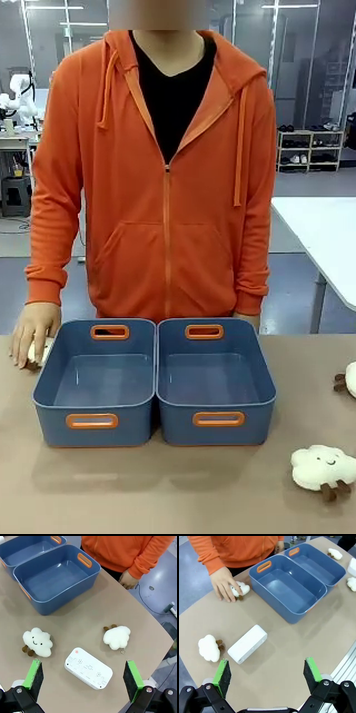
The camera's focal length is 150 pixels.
Depth estimate for the smiling plush located at 37,642, please. 41.1 cm
Determine whether the surface at 18,610 or the surface at 125,565 is closer to the camera. the surface at 18,610
Depth-wise, which is further back, the surface at 132,676 or the surface at 7,620? the surface at 7,620
Depth to the surface at 62,539, please. 58.0 cm
In the actual world, the surface at 62,539 is how far from the smiling plush located at 37,642? 46.8 cm
What distance separates the surface at 58,586 from the camera? 55.1 cm
How far away from the viewer does the surface at 28,640 sit? 41.3 cm
